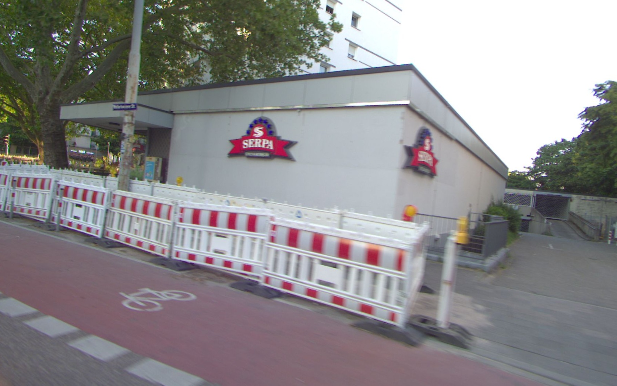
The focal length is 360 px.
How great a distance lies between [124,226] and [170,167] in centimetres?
686

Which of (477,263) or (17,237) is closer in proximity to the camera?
(17,237)

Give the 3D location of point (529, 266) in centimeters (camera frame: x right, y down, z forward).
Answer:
(655, 210, 1059)

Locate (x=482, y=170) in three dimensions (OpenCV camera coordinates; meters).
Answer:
(8.79, -1.09, 18.16)

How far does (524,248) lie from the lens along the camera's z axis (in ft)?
54.1

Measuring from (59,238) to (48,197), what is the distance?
59.8 inches

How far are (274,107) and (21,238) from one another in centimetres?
675

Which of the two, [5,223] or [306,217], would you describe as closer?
[306,217]

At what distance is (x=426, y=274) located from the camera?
7399 mm

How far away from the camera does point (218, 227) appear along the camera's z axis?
590 cm

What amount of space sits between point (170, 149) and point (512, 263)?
1227 cm

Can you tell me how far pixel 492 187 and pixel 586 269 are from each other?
10705 millimetres

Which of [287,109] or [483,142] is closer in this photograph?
[287,109]

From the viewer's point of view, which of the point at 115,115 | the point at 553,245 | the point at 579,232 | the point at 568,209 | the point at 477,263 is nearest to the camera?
the point at 477,263

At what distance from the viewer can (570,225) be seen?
33605mm

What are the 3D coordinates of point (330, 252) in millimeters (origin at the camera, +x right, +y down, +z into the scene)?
(282, 756, 4745)

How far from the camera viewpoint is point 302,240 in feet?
16.3

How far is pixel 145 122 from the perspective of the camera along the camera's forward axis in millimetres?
12869

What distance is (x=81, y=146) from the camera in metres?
80.3

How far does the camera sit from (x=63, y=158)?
1674 cm

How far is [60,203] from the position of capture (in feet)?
26.7

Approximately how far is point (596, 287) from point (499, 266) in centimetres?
207

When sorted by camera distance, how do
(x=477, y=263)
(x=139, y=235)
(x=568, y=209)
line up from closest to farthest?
1. (x=139, y=235)
2. (x=477, y=263)
3. (x=568, y=209)
